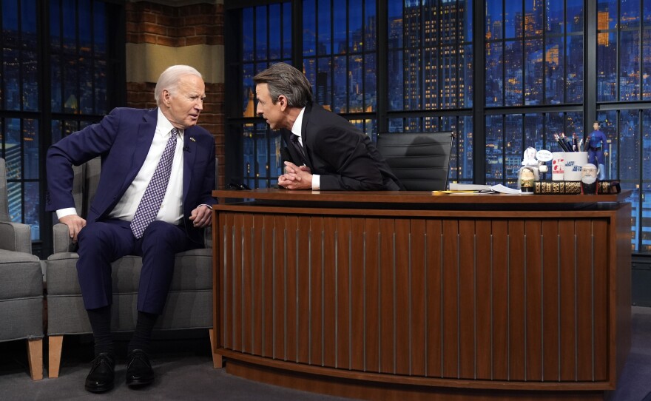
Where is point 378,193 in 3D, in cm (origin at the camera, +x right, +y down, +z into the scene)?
(20, -3, 264)

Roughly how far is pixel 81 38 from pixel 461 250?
4342 mm

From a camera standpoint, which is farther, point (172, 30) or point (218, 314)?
point (172, 30)

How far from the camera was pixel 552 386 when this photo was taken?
2.42m

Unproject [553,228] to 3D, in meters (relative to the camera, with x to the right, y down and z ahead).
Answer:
(0.77, 0.09, 2.40)

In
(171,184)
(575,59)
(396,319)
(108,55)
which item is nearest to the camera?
(396,319)

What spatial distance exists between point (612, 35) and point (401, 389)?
11.1ft

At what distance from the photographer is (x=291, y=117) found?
3.11 meters

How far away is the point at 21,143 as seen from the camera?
17.6ft

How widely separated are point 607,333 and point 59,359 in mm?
2123

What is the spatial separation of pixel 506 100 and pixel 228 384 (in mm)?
3325

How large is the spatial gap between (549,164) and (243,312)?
2455mm

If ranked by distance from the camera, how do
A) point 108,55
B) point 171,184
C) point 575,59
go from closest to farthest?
point 171,184 < point 575,59 < point 108,55

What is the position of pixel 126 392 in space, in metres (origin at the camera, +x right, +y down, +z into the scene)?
(-0.76, 0.74, 2.72)

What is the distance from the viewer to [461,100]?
5.38 m

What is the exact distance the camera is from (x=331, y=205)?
2.68m

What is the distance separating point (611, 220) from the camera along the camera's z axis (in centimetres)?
236

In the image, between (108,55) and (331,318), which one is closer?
(331,318)

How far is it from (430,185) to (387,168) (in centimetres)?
65

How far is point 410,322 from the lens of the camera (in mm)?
2541

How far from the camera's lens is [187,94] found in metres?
3.16

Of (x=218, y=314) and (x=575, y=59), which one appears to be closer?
(x=218, y=314)

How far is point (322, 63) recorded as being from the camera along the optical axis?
19.4ft
